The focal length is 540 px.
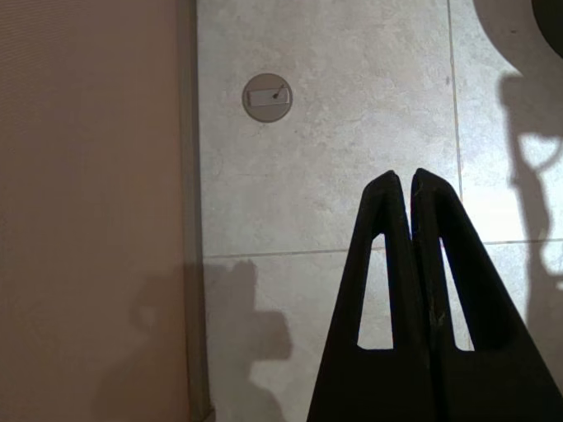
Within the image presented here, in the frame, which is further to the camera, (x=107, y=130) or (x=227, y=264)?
(x=227, y=264)

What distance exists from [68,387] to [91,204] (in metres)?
0.125

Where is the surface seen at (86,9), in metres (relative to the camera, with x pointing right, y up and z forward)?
(-0.138, 0.144, 0.410)

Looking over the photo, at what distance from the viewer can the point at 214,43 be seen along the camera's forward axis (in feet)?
2.150

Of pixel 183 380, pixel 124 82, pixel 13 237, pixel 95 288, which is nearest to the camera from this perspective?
pixel 13 237

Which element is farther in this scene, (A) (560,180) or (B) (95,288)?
(A) (560,180)

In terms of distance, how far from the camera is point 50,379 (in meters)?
0.354

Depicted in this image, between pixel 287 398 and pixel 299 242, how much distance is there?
0.581 feet

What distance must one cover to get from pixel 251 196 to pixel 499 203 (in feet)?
0.953

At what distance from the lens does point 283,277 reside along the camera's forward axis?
2.053ft

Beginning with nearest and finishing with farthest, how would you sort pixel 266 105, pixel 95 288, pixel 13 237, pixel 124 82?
pixel 13 237 → pixel 95 288 → pixel 124 82 → pixel 266 105

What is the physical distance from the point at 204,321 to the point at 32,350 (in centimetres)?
29.8

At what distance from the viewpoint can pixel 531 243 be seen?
0.594 m

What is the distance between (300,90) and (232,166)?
4.73 inches

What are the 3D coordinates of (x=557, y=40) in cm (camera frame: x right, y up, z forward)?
(31.9, 19.8, 58.9)

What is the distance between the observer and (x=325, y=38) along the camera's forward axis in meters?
0.643

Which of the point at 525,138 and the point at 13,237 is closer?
the point at 13,237

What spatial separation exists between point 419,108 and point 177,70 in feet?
0.897

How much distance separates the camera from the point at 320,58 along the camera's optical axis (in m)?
0.642

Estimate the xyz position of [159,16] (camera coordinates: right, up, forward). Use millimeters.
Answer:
(-117, 188, 544)

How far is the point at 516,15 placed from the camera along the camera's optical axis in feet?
2.033

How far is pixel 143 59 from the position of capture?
0.505m

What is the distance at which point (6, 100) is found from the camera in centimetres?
32.0
